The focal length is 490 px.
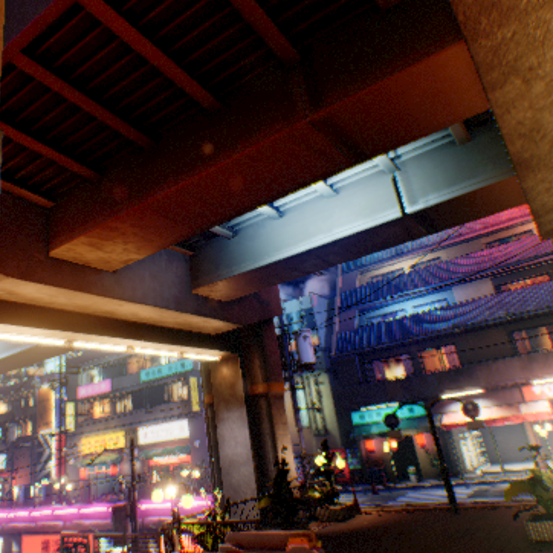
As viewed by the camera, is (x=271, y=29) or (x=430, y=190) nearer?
(x=271, y=29)

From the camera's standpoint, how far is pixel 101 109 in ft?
29.1

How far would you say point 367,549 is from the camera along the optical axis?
507 inches

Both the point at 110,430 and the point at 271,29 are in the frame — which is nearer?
the point at 271,29

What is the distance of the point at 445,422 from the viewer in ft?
91.7

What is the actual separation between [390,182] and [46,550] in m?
27.5

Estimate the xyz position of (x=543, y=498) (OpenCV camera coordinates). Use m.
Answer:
(6.04, 5.08, 12.37)

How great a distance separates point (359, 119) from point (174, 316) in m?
9.39

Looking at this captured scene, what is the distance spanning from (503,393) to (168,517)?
18113mm

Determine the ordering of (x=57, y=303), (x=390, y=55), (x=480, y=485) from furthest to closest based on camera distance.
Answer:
1. (x=480, y=485)
2. (x=57, y=303)
3. (x=390, y=55)

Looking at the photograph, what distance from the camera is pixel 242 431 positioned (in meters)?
19.1

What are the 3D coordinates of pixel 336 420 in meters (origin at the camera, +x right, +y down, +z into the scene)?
(3.75, 9.42, 33.50)

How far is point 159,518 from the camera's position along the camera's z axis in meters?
23.3

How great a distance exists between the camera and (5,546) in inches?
1140

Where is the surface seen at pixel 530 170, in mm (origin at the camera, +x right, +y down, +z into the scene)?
(4655, -2011, 9592)

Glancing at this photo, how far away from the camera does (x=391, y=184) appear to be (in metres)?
13.1

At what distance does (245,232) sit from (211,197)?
514 centimetres

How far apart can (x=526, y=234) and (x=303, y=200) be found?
76.7ft

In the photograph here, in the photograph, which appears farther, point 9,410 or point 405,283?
point 9,410

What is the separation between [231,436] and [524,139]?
14.9m

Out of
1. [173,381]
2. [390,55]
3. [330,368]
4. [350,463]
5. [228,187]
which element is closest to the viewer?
[390,55]

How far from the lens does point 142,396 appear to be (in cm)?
4104

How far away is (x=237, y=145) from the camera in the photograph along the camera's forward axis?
893cm
